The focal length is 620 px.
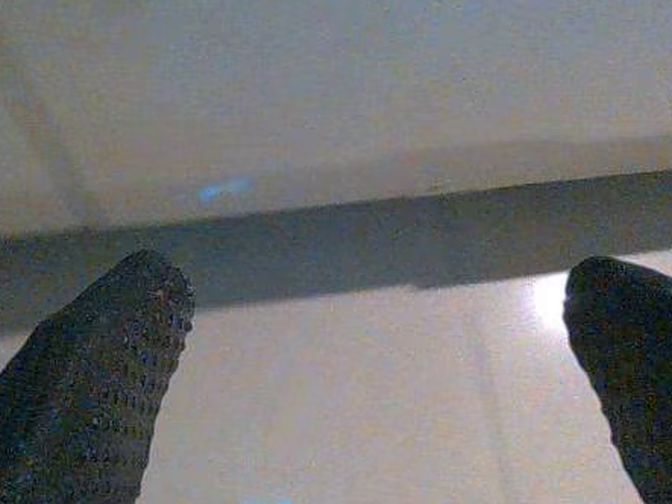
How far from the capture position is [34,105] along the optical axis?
38.8 cm

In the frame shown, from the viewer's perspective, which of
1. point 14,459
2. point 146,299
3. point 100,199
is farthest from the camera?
point 100,199

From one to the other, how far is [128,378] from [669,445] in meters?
0.070

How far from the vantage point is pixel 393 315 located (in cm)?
75.9

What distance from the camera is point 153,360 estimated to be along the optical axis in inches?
3.60

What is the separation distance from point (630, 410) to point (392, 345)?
665 millimetres

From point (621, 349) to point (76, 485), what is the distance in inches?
2.93

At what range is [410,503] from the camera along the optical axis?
0.694m

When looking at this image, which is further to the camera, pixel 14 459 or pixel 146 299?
pixel 146 299

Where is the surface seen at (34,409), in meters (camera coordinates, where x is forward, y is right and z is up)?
(0.063, -0.031, -0.016)

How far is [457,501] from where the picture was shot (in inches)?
27.69

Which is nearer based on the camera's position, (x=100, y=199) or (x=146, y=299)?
(x=146, y=299)

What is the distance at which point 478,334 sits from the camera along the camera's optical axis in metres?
0.770

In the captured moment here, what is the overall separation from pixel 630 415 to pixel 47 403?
0.076 m

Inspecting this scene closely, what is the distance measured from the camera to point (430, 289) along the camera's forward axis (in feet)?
2.548

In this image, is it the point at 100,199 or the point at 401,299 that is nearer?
the point at 100,199

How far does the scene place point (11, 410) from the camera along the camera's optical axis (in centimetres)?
6.3

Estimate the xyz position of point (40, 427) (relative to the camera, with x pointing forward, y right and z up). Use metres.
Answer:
(0.062, -0.030, -0.018)

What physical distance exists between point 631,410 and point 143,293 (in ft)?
0.234

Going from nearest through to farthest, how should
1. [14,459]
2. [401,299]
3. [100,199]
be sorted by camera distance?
[14,459] < [100,199] < [401,299]

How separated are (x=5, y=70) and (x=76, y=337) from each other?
1.109 feet

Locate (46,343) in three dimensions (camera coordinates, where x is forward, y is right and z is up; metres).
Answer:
(0.072, -0.034, -0.011)

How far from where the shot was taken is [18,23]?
12.22 inches
